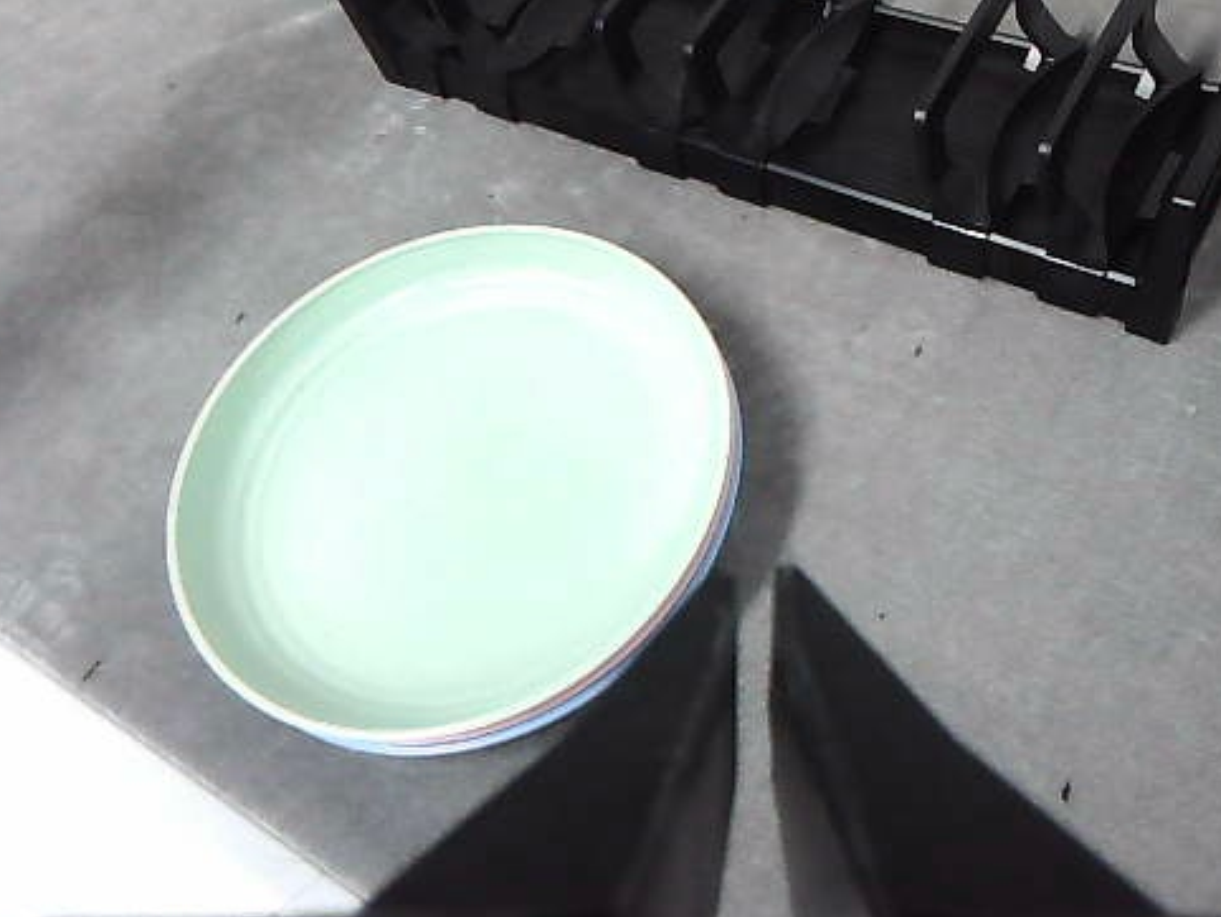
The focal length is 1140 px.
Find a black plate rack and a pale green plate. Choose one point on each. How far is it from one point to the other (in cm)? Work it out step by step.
Black plate rack: at (1052, 165), depth ≈ 39.6 cm
Pale green plate: at (457, 482), depth ≈ 43.0 cm
Difference in the image plane ≈ 24.3 cm
Depth difference = 43.0 - 39.6 = 3.4 cm
Straight-line distance = sqrt(difference in the image plane^2 + depth difference^2) = sqrt(24.3^2 + 3.4^2) = 24.5 cm
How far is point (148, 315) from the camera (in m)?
0.52
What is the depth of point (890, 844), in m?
0.07
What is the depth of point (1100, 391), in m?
0.42
